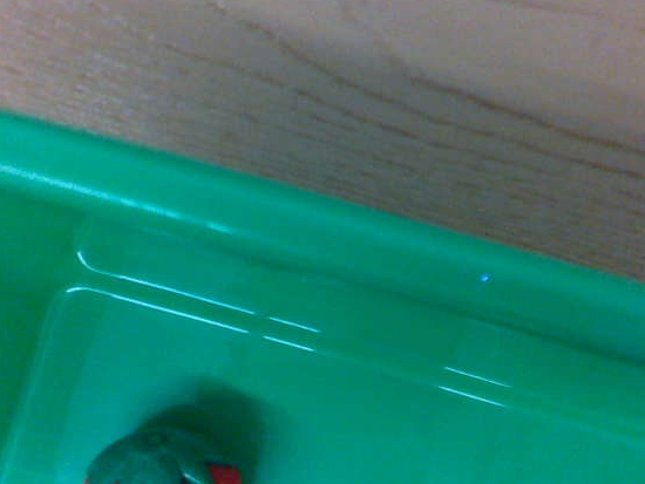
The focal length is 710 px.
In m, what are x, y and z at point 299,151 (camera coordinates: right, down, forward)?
(-0.008, -0.031, 0.247)

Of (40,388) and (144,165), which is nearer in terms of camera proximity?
(144,165)

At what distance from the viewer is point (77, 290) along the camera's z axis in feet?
0.791

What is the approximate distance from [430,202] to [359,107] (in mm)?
41

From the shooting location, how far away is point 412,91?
248 millimetres

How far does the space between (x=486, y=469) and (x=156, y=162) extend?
16.8cm

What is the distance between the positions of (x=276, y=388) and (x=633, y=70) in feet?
0.529

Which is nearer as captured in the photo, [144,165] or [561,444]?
[144,165]

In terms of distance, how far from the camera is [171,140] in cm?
24.8

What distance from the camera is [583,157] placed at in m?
0.246

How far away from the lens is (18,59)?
25.0 centimetres

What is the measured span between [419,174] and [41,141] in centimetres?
15.2

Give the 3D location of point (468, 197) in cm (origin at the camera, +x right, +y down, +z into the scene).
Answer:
(5.0, -1.5, 24.6)

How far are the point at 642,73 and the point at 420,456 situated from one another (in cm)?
14.9

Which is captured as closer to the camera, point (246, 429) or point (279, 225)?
point (279, 225)

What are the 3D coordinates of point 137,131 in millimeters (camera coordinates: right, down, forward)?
(-64, -38, 248)

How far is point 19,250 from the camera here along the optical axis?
212 mm

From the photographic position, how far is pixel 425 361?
0.238 m

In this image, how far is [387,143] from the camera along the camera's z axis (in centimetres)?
24.7

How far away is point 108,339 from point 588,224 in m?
0.166

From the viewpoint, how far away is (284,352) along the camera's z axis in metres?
0.239
